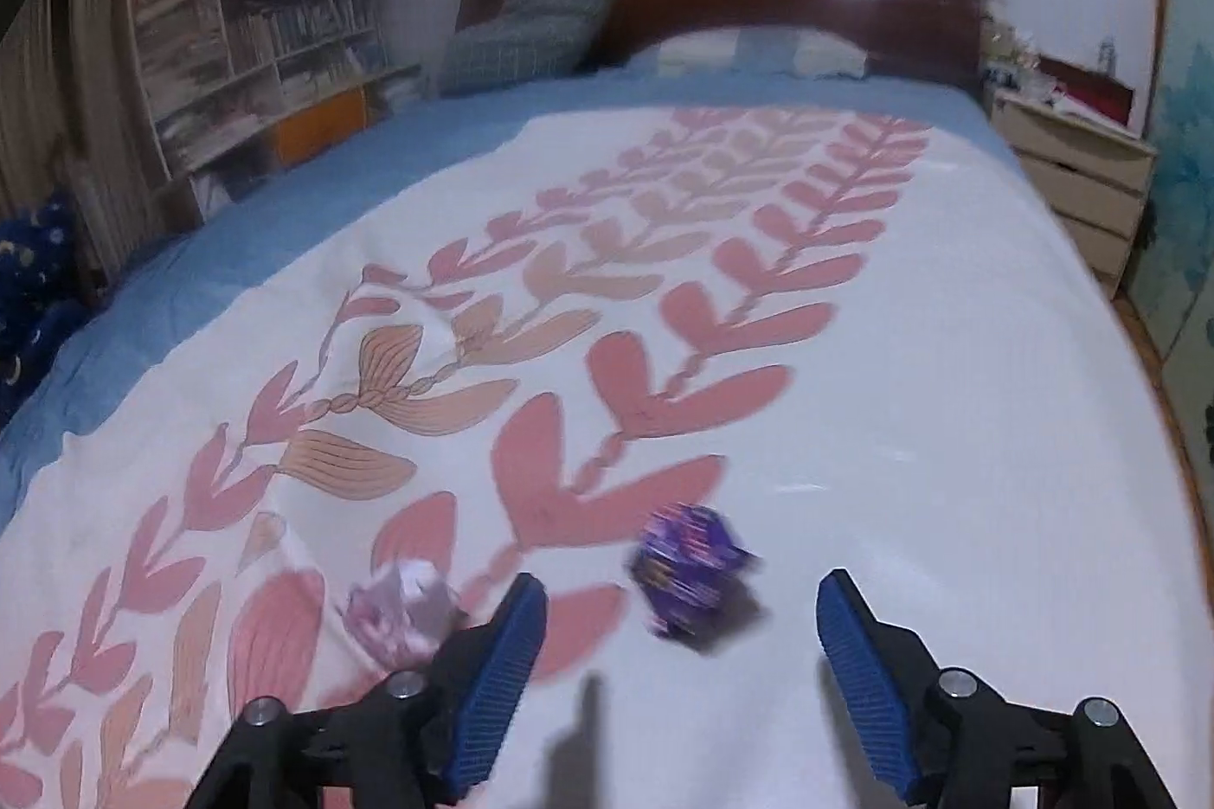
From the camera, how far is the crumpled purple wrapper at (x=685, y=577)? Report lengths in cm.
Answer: 15.1 cm
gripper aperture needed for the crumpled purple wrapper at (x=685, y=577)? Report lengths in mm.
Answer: 31 mm
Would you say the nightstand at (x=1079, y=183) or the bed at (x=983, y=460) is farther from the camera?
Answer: The nightstand
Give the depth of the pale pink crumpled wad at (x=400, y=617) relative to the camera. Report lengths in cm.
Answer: 16.2 cm
